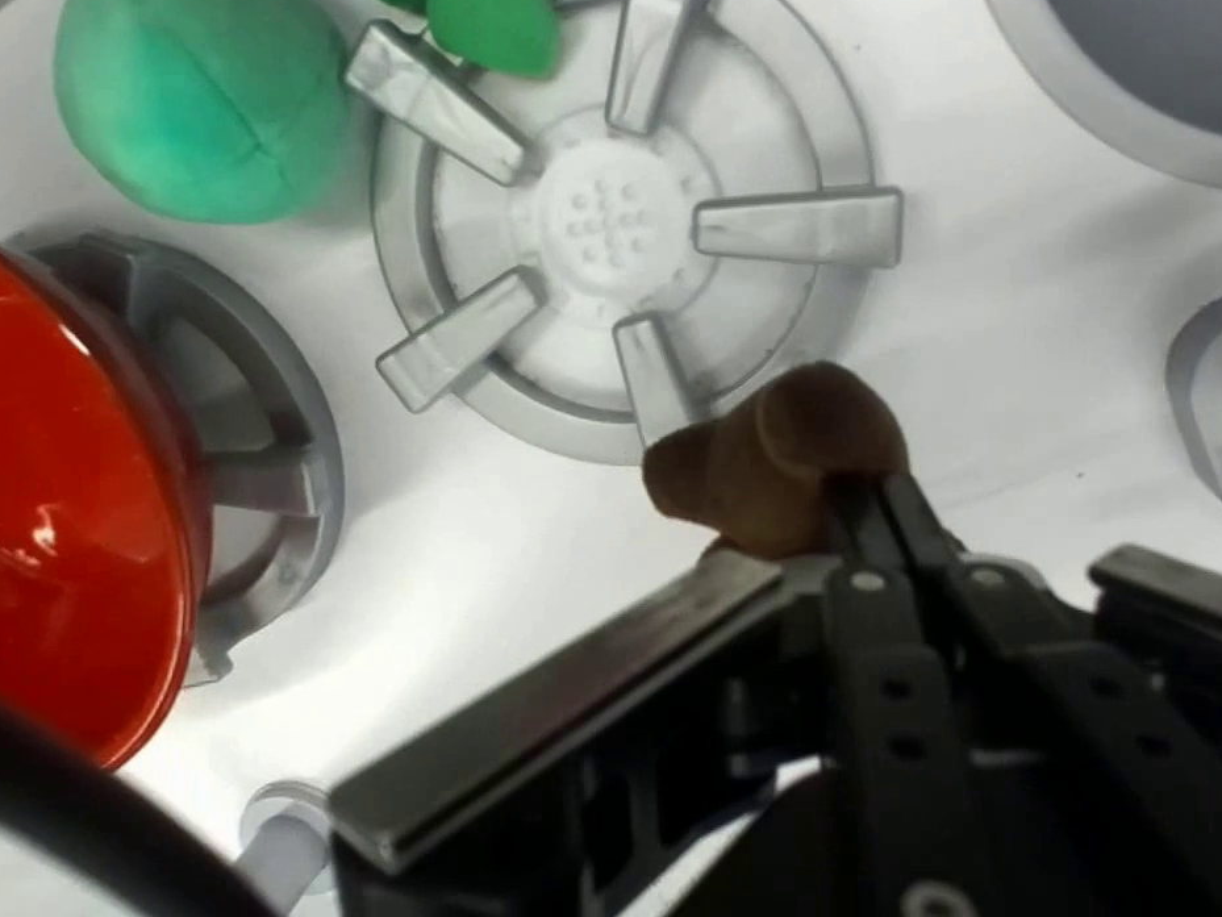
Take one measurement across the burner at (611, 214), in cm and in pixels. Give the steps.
True span ≈ 13.4 cm
Opposite edges: (378, 240), (874, 185)
Apparent span = sqrt((874 - 378)^2 + (240 - 185)^2) = 499 px
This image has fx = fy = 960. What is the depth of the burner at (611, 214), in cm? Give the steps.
Depth = focal length * true span / apparent span = 960 * 13.4 / 499 = 25.8 cm
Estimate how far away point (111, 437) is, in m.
0.28
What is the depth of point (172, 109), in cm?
20.7
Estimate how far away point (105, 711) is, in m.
0.26
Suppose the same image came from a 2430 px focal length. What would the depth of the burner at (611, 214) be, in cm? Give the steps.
Depth = focal length * true span / apparent span = 2430 * 13.4 / 499 = 65.3 cm
